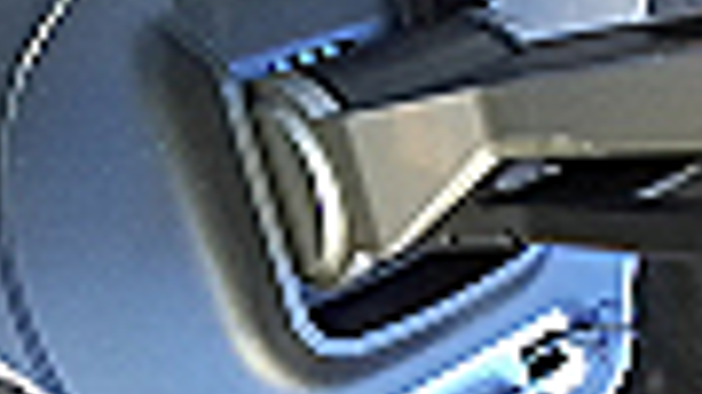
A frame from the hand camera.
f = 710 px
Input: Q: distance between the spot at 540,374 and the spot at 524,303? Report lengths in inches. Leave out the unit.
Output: 2.0
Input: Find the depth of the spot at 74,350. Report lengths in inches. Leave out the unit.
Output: 15.0
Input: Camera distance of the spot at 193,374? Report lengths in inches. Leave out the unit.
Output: 16.3
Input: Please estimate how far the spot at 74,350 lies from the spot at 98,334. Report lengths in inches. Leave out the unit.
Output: 0.6
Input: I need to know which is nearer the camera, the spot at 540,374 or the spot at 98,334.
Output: spot at 98,334
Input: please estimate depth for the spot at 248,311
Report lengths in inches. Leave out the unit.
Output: 17.0
